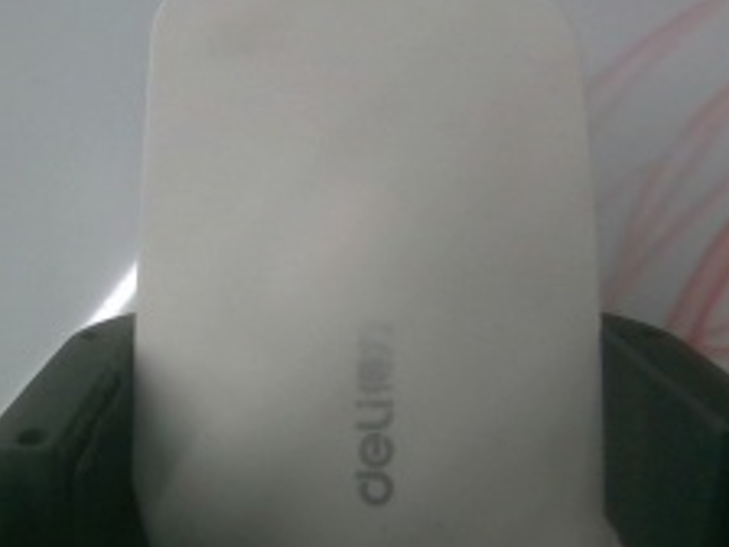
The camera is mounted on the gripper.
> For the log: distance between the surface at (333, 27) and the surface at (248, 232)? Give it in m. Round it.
0.03 m
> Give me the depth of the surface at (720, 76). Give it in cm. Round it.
14 cm
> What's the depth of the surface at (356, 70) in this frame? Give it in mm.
97 mm
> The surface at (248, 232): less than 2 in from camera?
nope
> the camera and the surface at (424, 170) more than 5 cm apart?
yep
